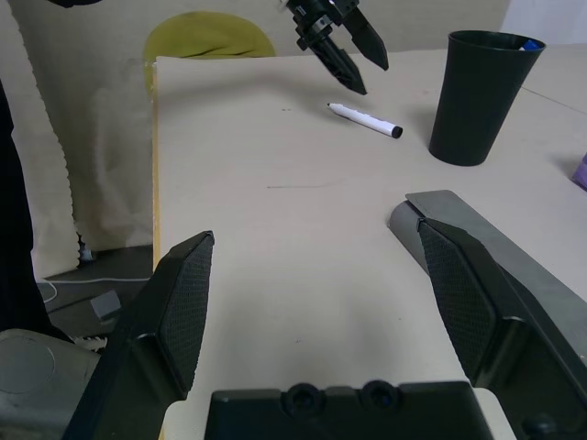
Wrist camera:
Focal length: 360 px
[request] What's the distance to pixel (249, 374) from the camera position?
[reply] 196 mm
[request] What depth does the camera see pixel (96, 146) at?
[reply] 1024 mm
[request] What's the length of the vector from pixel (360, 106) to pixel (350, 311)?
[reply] 360 mm
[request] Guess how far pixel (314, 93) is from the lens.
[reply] 548 mm
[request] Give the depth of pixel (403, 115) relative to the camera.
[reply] 490 mm
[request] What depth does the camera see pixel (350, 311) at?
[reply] 231 mm
